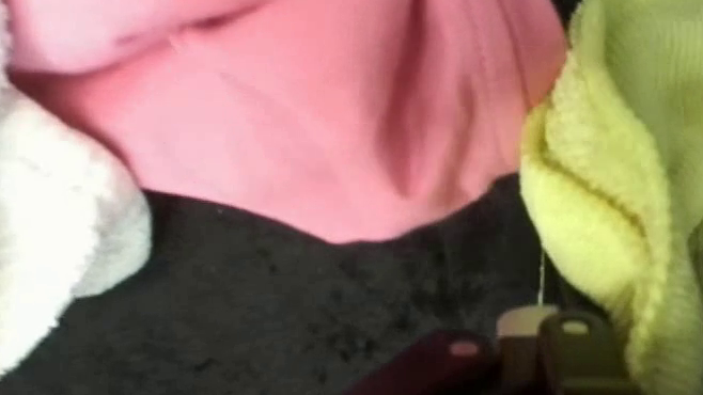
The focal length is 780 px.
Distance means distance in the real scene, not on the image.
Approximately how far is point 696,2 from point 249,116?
3.91 inches

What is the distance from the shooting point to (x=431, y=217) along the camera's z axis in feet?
0.612

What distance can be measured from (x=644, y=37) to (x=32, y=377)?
0.795ft

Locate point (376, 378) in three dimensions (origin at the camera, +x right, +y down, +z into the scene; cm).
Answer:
(0.4, 2.6, 11.3)

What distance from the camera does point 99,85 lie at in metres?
0.184

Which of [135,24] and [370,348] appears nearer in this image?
[135,24]

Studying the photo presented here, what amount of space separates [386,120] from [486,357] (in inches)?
2.53

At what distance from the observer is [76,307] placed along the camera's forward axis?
0.282m

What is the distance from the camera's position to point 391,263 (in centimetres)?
24.4

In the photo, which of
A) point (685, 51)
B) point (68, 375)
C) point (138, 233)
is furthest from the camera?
point (68, 375)

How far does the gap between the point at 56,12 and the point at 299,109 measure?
5.0cm

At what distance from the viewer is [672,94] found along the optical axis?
0.158 metres

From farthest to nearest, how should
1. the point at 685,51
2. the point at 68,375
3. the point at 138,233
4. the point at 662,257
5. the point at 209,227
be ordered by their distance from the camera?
the point at 68,375
the point at 209,227
the point at 138,233
the point at 685,51
the point at 662,257

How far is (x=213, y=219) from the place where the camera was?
254mm

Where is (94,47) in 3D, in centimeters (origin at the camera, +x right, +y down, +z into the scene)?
(-5.1, -3.1, 16.8)

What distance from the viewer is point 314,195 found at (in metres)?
0.184

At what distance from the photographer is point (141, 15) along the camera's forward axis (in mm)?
159

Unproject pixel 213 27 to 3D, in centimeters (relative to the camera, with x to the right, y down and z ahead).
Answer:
(-2.7, -3.4, 16.2)

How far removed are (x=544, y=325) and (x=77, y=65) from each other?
112 millimetres

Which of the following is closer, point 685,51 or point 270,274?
point 685,51

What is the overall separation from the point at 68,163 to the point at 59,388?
13.4cm

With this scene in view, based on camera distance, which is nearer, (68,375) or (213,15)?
(213,15)

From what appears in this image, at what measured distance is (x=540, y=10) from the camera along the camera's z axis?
0.555 ft
